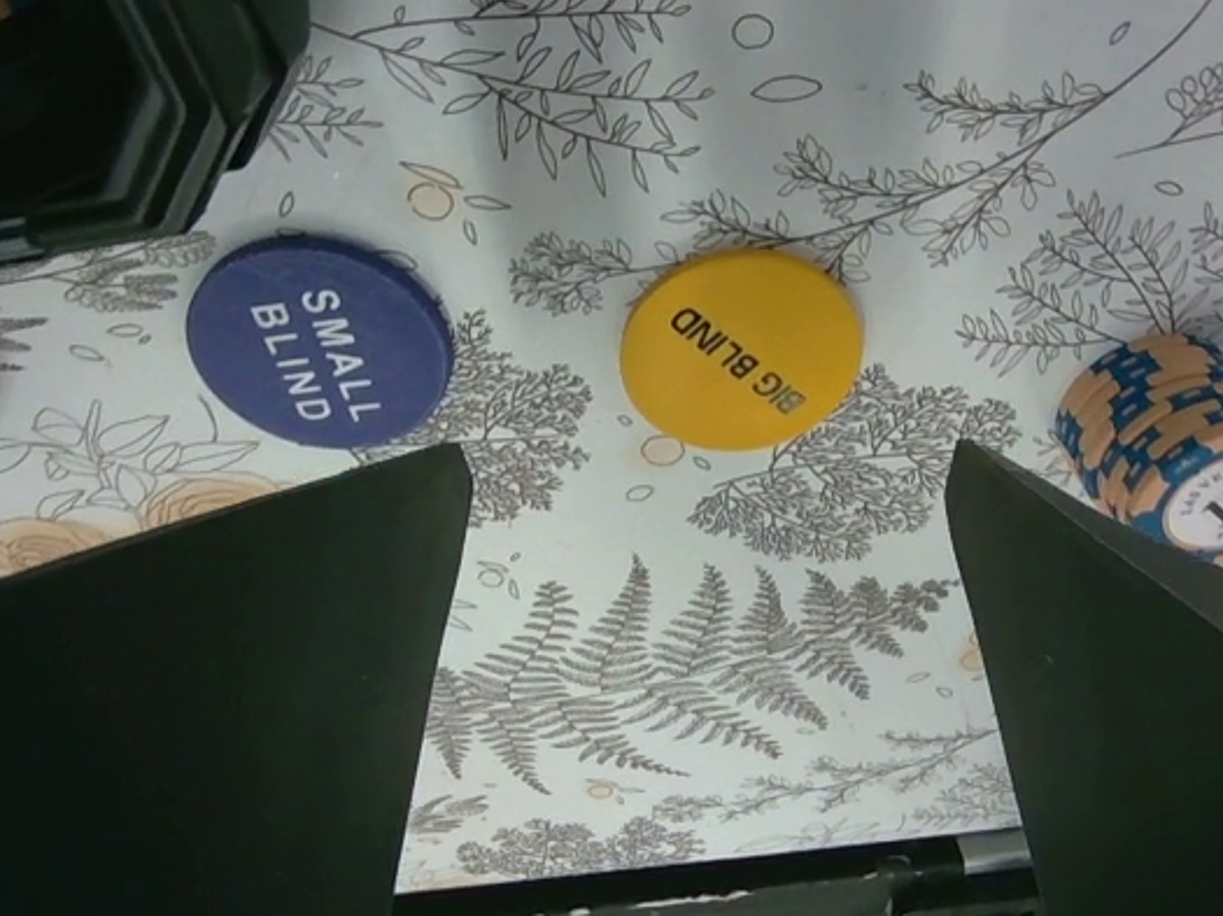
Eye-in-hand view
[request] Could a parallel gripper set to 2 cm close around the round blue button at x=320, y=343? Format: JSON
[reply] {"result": false}
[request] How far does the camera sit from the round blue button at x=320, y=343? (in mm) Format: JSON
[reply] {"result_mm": 171}
